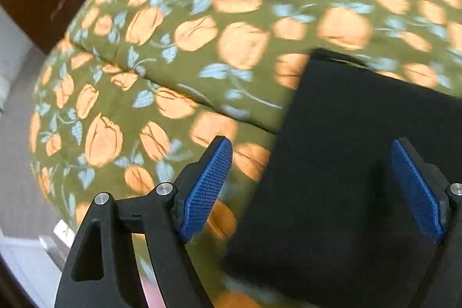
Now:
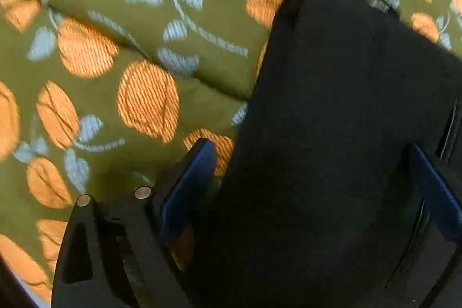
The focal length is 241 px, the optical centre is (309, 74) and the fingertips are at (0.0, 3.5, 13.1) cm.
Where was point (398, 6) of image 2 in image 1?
[389, 63]
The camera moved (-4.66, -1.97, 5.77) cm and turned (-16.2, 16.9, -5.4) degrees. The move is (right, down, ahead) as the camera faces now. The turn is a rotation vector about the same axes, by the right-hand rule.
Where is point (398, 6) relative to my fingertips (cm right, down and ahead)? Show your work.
Same point in image 1: (389, 63)
Lens distortion: small
Without the rotation = (389, 63) rotated by (16.2, -16.9, 5.4) degrees = (321, -2)
Parallax in x = 321 - 398 = -77 px
Pixels from centre = 321 - 309 = 12 px
Depth = (focal length · move right - pixels from centre · move ahead) / parallax = (241 · (-4.66) - 12 · 5.77) / (-77) = (-1123.06 - 69.24) / (-77) = -1192.3 / (-77) = 15.5 cm
Right of the camera ≈ 6.1 cm
Down from the camera ≈ -4.7 cm
Offset = (right, down, depth) - fingertips = (6.1, -4.7, 15.5) - (0.0, 3.5, 13.1) = (6.1, -8.2, 2.4) cm
Would the fingertips close on that exact spot? no
